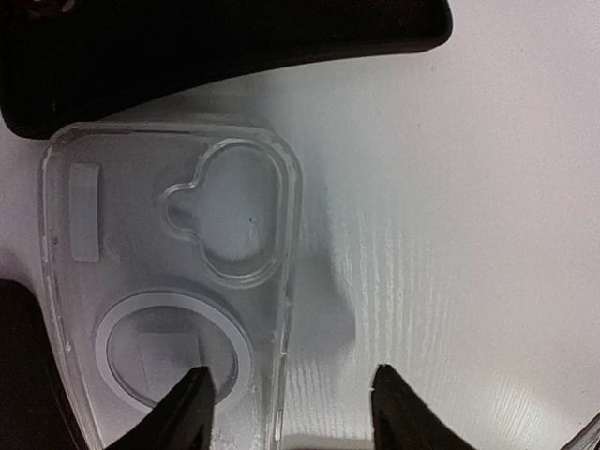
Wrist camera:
[request] For this image, determine the depth of the spot at (19, 317). Tell me briefly.
[reply] Approximately 8.0 centimeters.
[request] In three-dimensional space, how far apart are the spot at (145, 333) and the spot at (37, 302)? Tell me briefly.
[reply] roughly 4.2 centimeters
[request] Could you estimate how far the spot at (153, 413) is from the camera? Answer in a sentence.
[reply] That's 6.3 centimeters.
[request] what depth is the spot at (145, 333) at
Tell me briefly.
[reply] Somewhere near 9.5 centimeters.
[request] Depth to the spot at (71, 241), please. Answer in a sentence.
[reply] The spot at (71, 241) sits about 8.6 centimeters away.
[request] What's the camera's distance to the spot at (37, 302)? Answer in a sentence.
[reply] I'd estimate 8.4 centimeters.
